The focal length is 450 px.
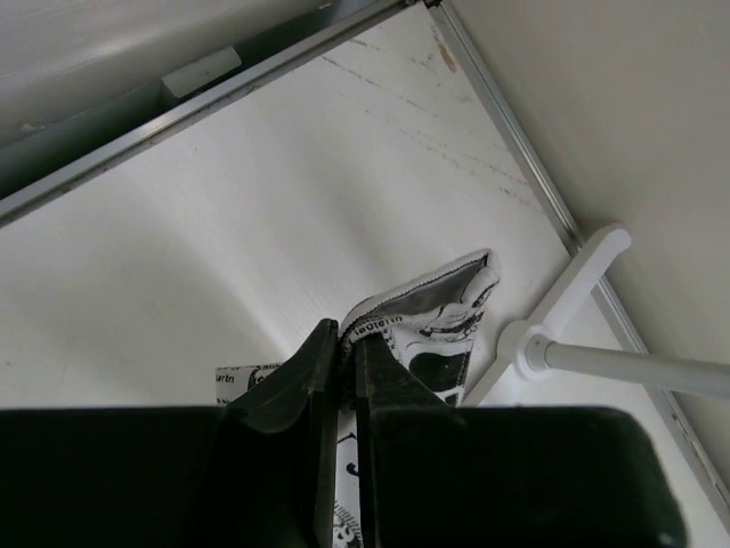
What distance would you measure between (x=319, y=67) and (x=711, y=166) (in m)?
0.34

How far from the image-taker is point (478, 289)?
14.3 centimetres

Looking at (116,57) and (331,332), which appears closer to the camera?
(331,332)

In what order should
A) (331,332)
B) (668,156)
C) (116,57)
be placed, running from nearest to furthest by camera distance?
(331,332)
(116,57)
(668,156)

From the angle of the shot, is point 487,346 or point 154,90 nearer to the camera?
point 154,90

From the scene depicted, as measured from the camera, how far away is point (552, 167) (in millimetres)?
486

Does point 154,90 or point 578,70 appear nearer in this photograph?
point 154,90

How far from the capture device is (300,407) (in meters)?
0.08

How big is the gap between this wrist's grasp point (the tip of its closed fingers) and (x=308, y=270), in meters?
0.22

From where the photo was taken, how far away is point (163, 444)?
32 mm

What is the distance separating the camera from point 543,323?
0.44 metres

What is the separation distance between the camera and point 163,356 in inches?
12.63

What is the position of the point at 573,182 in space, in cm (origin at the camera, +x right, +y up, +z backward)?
(22.1, 10.6, -48.0)

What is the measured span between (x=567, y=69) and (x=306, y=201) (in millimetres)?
270

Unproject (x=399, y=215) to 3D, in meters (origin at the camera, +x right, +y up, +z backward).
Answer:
(0.029, 0.059, -0.406)

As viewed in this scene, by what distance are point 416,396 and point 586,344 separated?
475 millimetres

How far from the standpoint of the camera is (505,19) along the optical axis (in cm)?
41.8

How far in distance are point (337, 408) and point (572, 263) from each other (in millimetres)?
432

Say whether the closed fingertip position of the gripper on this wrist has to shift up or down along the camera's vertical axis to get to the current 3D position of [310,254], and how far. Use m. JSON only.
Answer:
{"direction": "up", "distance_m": 0.038}

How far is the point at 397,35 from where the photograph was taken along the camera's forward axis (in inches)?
16.43

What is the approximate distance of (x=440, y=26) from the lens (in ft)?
1.44

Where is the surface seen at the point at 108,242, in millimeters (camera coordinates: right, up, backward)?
(-182, 27, -312)

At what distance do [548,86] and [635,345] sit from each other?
0.32m

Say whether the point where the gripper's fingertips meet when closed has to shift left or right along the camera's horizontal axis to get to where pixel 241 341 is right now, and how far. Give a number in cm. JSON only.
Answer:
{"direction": "left", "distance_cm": 9.2}

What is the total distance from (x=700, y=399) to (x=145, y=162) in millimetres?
652

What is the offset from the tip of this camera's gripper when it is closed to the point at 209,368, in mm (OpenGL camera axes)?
(-113, -49, -183)

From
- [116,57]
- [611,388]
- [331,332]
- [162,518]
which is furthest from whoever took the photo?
[611,388]
